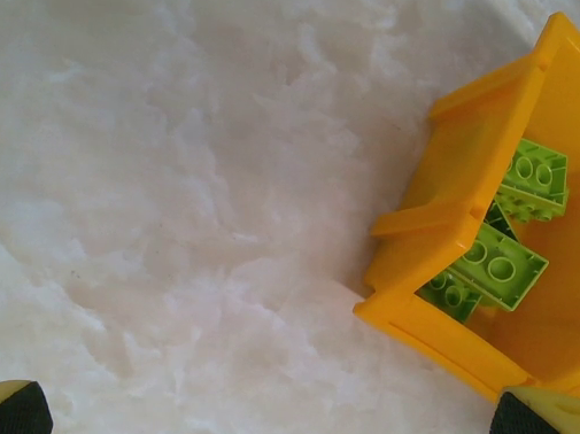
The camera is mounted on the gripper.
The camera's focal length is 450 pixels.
to avoid bumping into the orange bin at column 569, row 341, should the gripper go left or right?

Left

Does moving the gripper forward 0.1 m result in the fingertips stopping short of the lime green lego at column 445, row 292?

Yep

How far should the lime green lego at column 445, row 292 move left/right, up/down and forward/back, in the camera's frame, to reach where the orange bin at column 569, row 341 is?

0.060 m to the right, 0.025 m down and 0.023 m back

